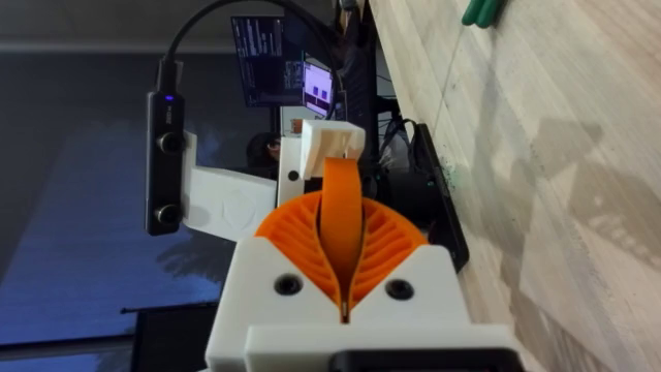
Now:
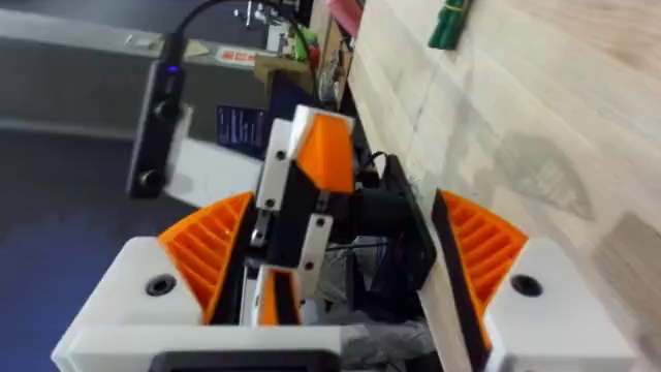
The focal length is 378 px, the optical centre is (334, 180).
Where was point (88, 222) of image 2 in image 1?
[126, 143]
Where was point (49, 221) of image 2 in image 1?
[91, 145]
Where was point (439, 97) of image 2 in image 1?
[476, 81]
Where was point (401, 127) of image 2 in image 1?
[431, 94]
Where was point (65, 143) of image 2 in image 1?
[86, 62]
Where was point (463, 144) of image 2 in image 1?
[501, 153]
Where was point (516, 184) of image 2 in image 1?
[559, 233]
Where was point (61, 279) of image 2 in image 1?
[115, 199]
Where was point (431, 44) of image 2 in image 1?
[467, 21]
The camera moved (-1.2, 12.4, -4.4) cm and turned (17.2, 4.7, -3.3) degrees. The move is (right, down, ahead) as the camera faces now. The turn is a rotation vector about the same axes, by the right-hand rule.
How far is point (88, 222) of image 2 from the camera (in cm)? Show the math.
In image 1: (126, 143)
Lens distortion: small
Corrected for the turn = (126, 143) rotated by (-17.2, -4.7, 3.3) degrees = (80, 245)
Disparity in y = 245 - 222 = 23 px
Pixels from centre = 245 - 180 = 65 px
Depth = (focal length * move down - pixels from centre * move ahead) / disparity = (378 * 12.4 - 65 * (-4.4)) / 23 = (4687.2 - (-286)) / 23 = 4973.2 / 23 = 216.2 cm
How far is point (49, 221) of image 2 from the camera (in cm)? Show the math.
In image 1: (91, 145)
Lens distortion: small
Corrected for the turn = (91, 145) rotated by (-17.2, -4.7, 3.3) degrees = (40, 245)
Disparity in y = 245 - 221 = 24 px
Pixels from centre = 245 - 180 = 65 px
Depth = (focal length * move down - pixels from centre * move ahead) / disparity = (378 * 12.4 - 65 * (-4.4)) / 24 = (4687.2 - (-286)) / 24 = 4973.2 / 24 = 207.2 cm
